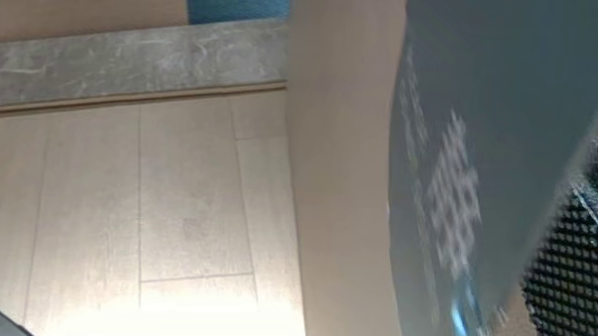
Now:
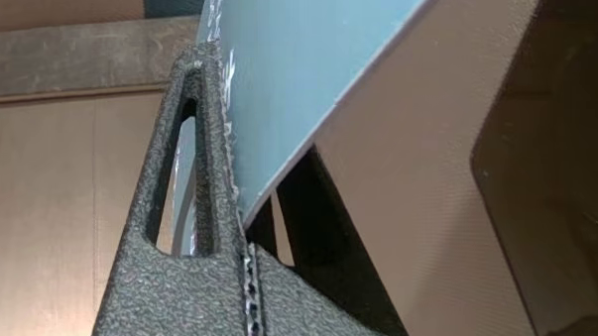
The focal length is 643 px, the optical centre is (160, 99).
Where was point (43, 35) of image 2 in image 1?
[89, 41]
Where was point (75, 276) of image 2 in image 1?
[122, 276]
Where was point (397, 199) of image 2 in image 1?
hidden
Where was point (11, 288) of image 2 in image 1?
[59, 288]
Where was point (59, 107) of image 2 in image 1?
[105, 112]
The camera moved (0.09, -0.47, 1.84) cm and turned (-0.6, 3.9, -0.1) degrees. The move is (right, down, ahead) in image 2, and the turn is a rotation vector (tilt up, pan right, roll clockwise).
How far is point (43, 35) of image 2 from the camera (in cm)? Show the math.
Match in image 1: (89, 41)
Lens distortion: small
Without the rotation = (89, 41) rotated by (0.6, -3.9, 0.1) degrees = (44, 33)
Shift in y = 33 - 35 = -2 px, too small to triangulate
Depth by eye ~ 156.5 cm
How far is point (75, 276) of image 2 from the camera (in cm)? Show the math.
Match in image 1: (122, 276)
Lens distortion: small
Without the rotation = (122, 276) rotated by (0.6, -3.9, 0.1) degrees = (78, 270)
Shift in y = 270 - 276 = -6 px, too small to triangulate
Depth by eye ~ 111.2 cm
